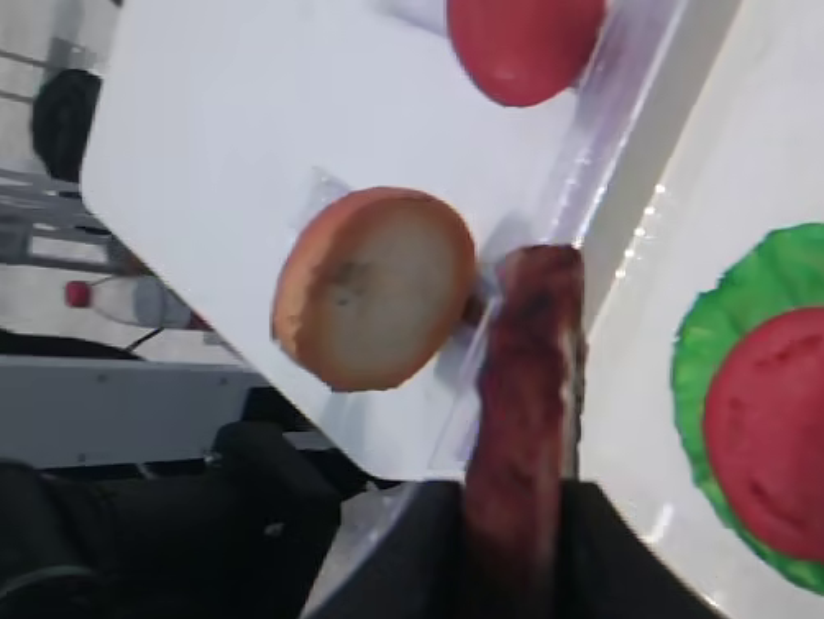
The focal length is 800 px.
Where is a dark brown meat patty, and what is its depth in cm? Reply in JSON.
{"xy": [522, 411], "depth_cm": 10.7}
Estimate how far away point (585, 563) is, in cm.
9.3
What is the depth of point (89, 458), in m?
0.954
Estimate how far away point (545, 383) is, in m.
0.109
